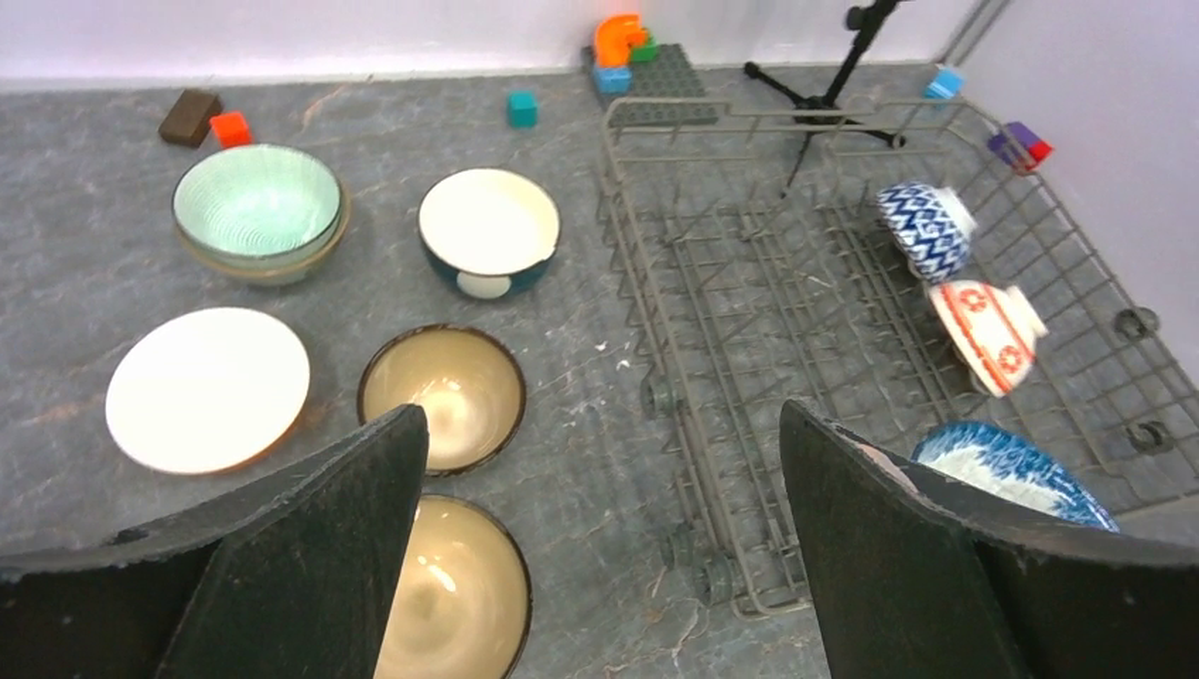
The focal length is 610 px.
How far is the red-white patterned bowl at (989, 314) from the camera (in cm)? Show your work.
Actual span: about 9.2 cm
Opposite edges: (963, 280), (1025, 374)
Span in the image = sqrt((1025 - 963)^2 + (374 - 280)^2) = 113 px
Depth = focal length * actual span / span in the image = 610 * 9.2 / 113 = 49.7 cm
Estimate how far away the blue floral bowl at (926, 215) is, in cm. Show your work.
Actual span: about 9.6 cm
Opposite edges: (907, 181), (958, 272)
Span in the image = sqrt((958 - 907)^2 + (272 - 181)^2) = 104 px
Depth = focal length * actual span / span in the image = 610 * 9.6 / 104 = 56.3 cm
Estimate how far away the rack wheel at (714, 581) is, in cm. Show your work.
Actual span: about 2.6 cm
Opposite edges: (714, 558), (714, 604)
Span in the image = 604 - 558 = 46 px
Depth = focal length * actual span / span in the image = 610 * 2.6 / 46 = 34.5 cm
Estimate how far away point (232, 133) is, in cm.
53.9
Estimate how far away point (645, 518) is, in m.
0.460
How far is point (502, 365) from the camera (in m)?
0.445
